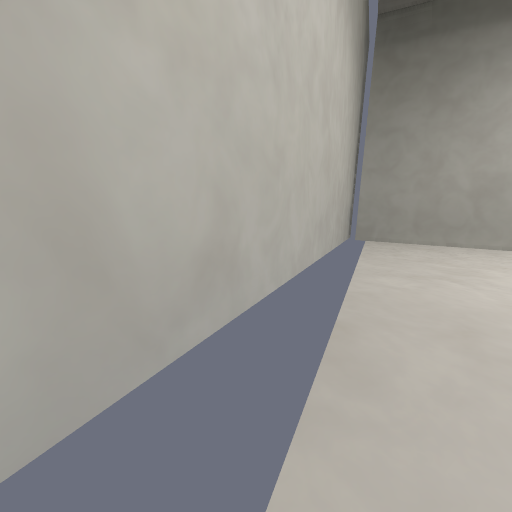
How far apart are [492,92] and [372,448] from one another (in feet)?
19.268

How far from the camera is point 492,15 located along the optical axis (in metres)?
3.954

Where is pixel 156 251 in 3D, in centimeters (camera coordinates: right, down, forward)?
(-22.6, -1.0, 57.9)

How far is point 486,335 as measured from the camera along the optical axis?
0.913 metres

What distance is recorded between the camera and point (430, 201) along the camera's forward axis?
15.004ft

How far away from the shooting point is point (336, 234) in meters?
3.547

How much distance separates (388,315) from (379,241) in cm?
437.8

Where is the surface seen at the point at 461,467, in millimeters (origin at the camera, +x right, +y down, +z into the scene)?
(332, 342, 411)

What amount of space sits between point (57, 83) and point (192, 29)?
1.317ft

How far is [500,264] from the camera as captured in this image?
8.715 ft

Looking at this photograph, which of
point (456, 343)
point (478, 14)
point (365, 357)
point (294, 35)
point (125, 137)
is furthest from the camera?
point (478, 14)

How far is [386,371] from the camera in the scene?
2.189 feet

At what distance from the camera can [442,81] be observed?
4300mm

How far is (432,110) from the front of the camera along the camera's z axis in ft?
14.446

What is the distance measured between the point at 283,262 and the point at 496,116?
5063 mm

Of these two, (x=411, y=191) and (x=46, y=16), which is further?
(x=411, y=191)

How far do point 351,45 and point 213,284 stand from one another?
3641 mm

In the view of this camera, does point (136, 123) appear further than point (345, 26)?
No

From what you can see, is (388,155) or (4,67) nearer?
(4,67)

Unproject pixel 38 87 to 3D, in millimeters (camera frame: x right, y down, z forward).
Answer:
(-302, -234, 353)

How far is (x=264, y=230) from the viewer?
1150mm

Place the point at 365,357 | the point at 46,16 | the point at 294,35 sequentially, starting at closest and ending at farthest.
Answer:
1. the point at 46,16
2. the point at 365,357
3. the point at 294,35

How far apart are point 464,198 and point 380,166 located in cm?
148.1
